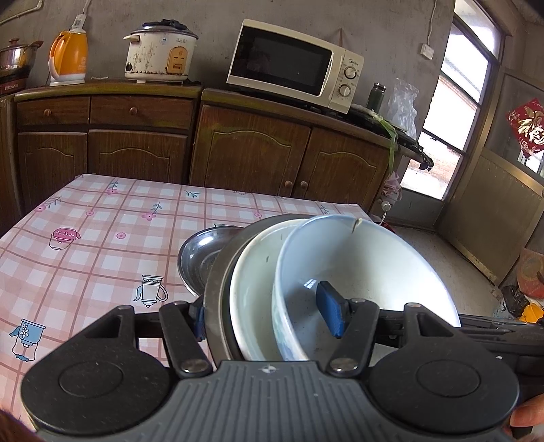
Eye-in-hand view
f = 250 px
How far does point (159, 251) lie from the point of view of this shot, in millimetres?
425 millimetres
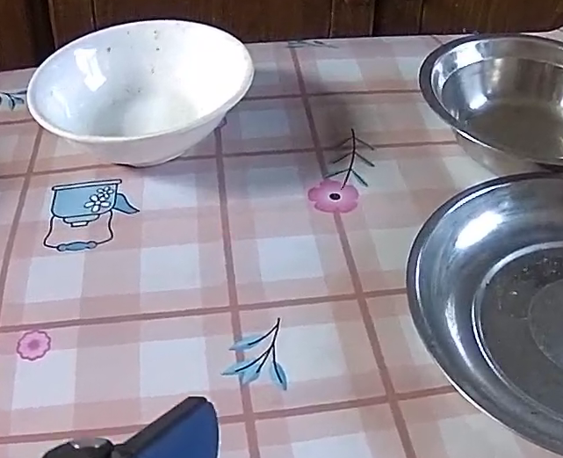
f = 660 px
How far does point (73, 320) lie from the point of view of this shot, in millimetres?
336 millimetres
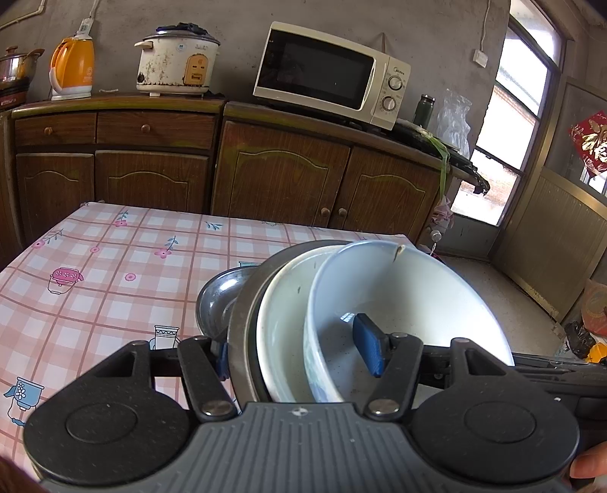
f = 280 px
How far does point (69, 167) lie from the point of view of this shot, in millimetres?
606 millimetres
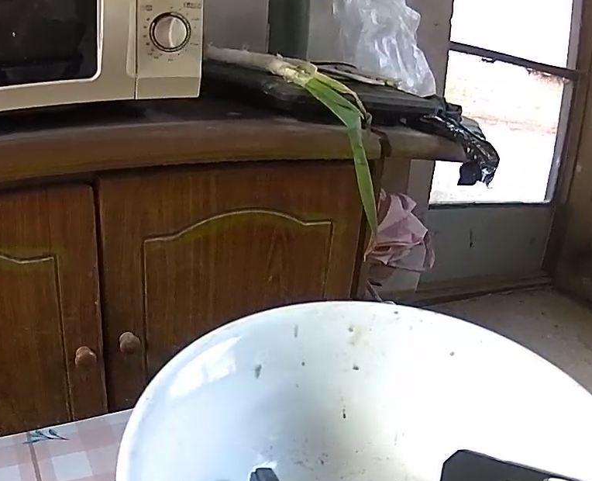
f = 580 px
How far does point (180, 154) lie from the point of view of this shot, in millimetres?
660 millimetres
